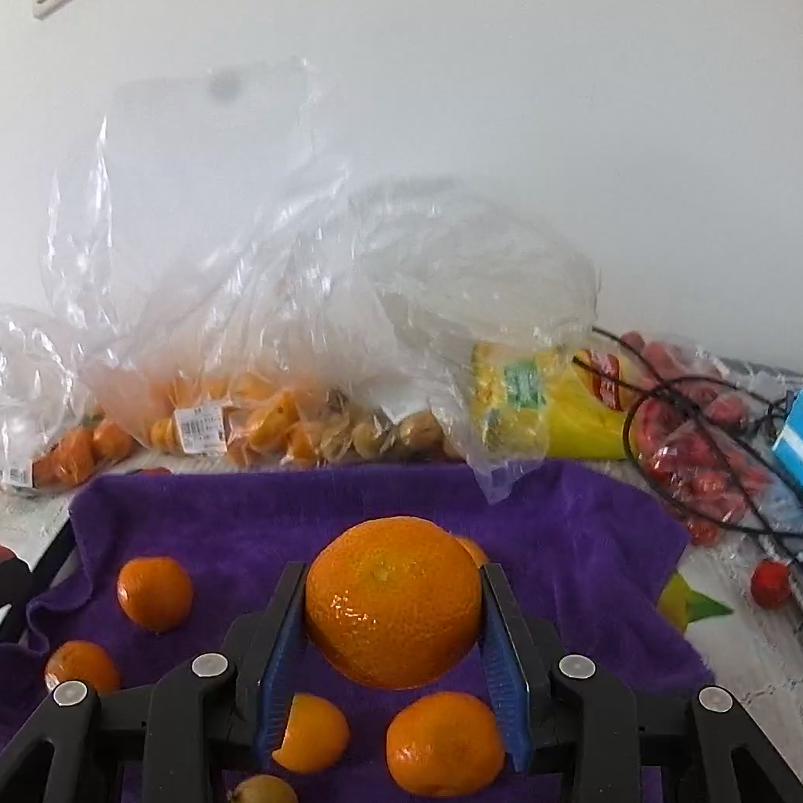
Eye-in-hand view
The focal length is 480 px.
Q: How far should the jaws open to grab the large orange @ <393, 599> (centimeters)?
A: 4.0 centimeters
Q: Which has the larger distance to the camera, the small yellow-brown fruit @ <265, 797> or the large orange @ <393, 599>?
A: the small yellow-brown fruit
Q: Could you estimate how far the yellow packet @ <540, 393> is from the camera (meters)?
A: 0.304 meters
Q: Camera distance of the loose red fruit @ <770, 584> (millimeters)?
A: 190 millimeters
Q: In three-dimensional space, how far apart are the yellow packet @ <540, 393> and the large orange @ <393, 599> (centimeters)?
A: 23.8 centimeters
